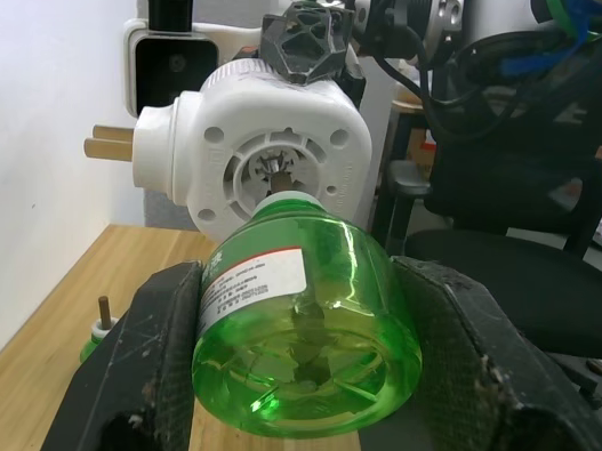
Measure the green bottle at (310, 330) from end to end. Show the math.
Physical size: about 4.6 cm
Opposite edges: (298, 438), (325, 211)
Size in pixels = sqrt((325 - 298)^2 + (438 - 211)^2) = 229 px
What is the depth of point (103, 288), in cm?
47.3
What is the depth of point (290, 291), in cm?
7.5
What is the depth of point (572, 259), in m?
0.989
